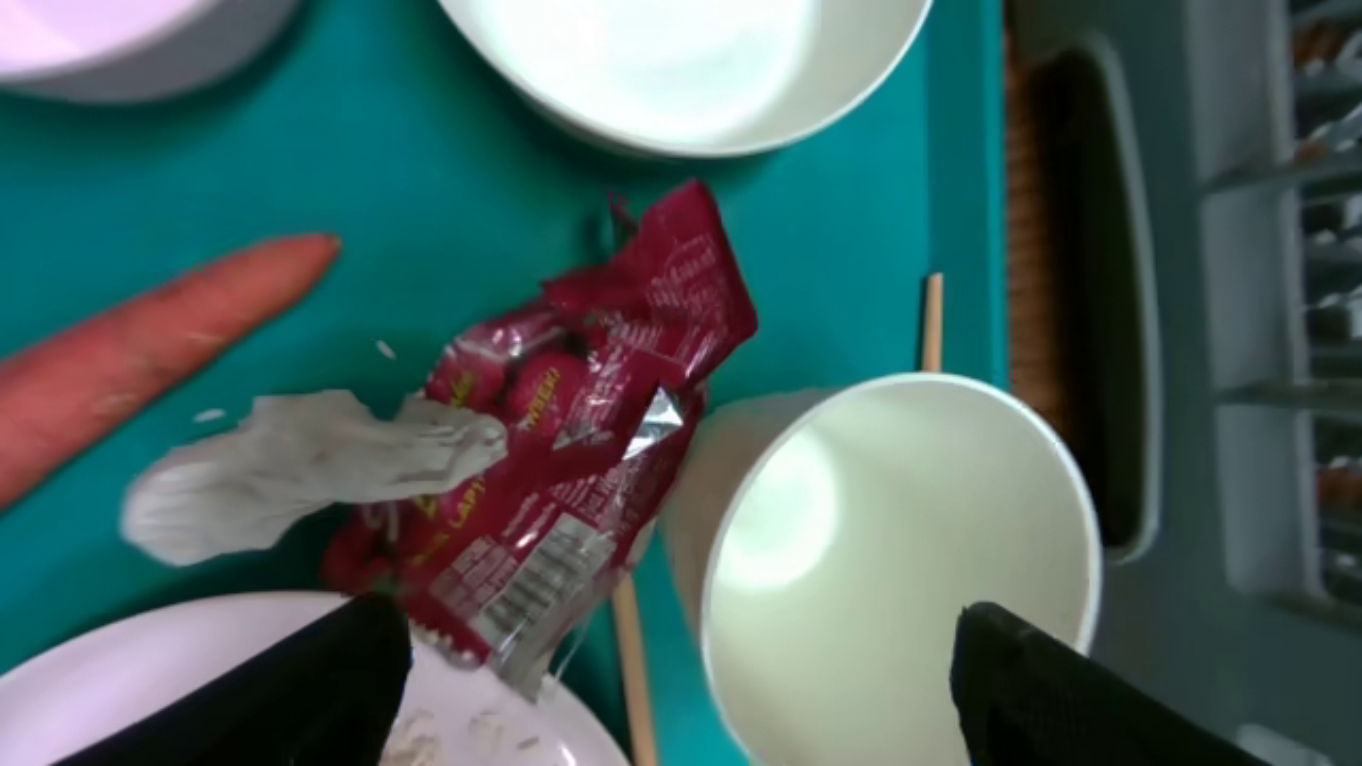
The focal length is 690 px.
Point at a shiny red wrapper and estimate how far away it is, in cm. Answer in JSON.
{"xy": [577, 445], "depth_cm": 16.4}
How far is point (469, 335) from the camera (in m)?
0.176
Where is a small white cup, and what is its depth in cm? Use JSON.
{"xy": [894, 564], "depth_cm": 16.6}
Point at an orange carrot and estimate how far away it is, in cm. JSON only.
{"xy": [150, 350], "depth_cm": 14.9}
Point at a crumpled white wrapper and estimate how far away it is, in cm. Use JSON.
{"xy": [299, 469], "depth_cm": 14.8}
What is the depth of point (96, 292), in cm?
16.1
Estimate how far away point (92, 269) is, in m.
0.161
